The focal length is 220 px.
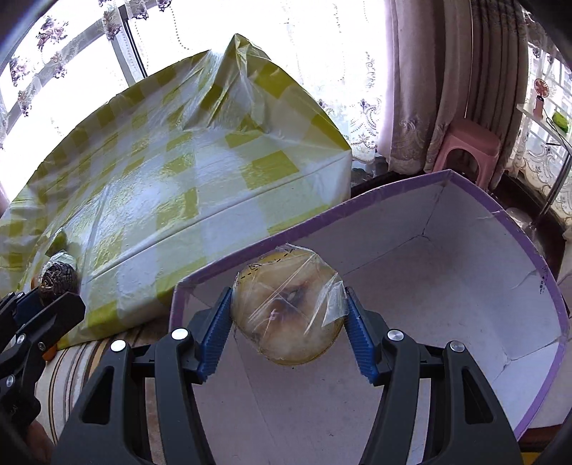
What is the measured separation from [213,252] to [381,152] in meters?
1.122

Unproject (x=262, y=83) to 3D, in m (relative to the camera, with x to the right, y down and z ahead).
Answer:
(-0.033, -0.206, 0.242)

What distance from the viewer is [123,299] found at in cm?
16.2

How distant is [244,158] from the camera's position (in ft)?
0.849

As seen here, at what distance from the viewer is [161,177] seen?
11.06 inches

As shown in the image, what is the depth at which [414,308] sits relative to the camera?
219 mm

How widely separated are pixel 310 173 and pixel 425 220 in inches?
6.65

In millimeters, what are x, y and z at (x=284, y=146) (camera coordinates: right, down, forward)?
(-4, -113, 258)

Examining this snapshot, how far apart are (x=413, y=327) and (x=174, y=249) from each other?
0.266 metres

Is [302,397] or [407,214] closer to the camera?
[302,397]

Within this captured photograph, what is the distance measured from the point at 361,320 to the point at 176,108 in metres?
0.558

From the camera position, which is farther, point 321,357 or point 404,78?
point 404,78

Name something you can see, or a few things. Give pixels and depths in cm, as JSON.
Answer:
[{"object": "box", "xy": [429, 272], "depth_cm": 24.1}]

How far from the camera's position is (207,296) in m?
0.177

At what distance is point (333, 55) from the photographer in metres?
0.625

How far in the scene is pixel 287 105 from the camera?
0.238 meters

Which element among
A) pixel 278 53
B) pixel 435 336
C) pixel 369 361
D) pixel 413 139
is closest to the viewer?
pixel 369 361

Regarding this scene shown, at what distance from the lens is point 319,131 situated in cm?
23.2
